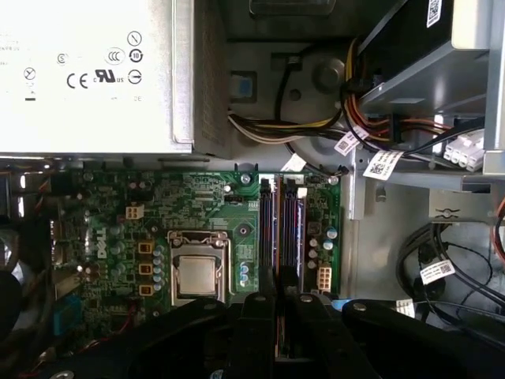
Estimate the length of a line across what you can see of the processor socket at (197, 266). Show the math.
Real span: about 4.6 cm
Endpoints: (171, 268), (226, 265)
Span in pixels = sqrt((226 - 171)^2 + (268 - 265)^2) = 55 px
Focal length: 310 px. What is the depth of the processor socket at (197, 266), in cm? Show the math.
Depth = focal length * real span / span in pixels = 310 * 4.6 / 55 = 25.9 cm
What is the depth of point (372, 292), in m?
0.28
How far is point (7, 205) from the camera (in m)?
0.21
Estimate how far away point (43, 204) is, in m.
0.23
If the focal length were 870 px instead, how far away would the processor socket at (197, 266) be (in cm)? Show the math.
Depth = focal length * real span / span in pixels = 870 * 4.6 / 55 = 72.8 cm
